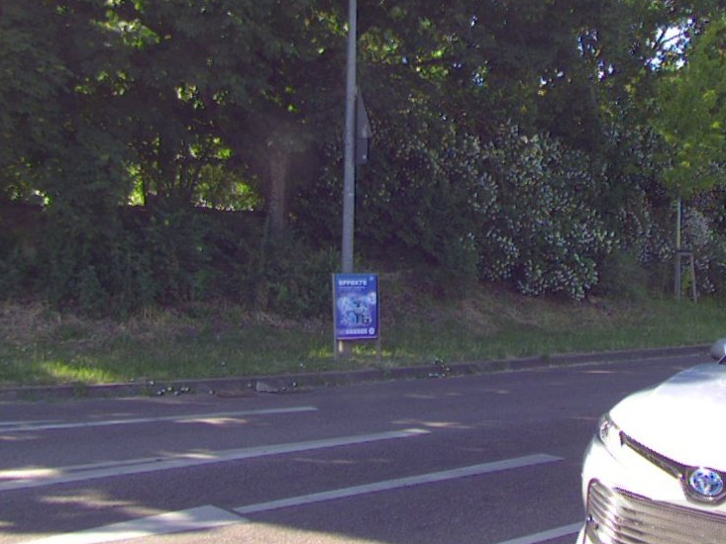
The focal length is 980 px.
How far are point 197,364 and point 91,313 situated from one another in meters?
2.97

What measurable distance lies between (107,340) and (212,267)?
9.33 ft

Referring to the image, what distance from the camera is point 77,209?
43.8 ft

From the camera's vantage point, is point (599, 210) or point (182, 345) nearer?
point (182, 345)

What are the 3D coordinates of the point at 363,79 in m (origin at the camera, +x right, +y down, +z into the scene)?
(0.00, -2.76, 14.64)

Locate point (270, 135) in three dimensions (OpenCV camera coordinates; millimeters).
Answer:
(-1407, -2022, 15075)

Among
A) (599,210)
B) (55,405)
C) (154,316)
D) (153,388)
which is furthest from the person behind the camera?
(599,210)

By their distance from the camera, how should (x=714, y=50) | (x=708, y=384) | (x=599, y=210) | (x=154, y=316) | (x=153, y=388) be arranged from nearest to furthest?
(x=708, y=384)
(x=153, y=388)
(x=154, y=316)
(x=599, y=210)
(x=714, y=50)

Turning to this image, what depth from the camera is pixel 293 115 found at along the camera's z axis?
51.6 feet

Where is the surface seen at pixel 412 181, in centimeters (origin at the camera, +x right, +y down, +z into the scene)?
(101, -175, 1975)

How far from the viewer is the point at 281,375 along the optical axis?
1212cm

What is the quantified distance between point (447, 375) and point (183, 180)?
30.2 feet

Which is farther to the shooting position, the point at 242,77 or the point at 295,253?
the point at 295,253

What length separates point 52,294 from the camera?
14.2 meters

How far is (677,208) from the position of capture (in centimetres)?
2640

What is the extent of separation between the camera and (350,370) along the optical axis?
41.5ft

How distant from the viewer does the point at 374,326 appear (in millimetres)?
13599

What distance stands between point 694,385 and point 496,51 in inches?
436

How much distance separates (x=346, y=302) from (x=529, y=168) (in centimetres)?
909

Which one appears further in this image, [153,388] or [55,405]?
[153,388]

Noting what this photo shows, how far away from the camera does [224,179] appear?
71.2ft

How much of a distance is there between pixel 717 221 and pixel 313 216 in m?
12.7

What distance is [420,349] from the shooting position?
14.3m
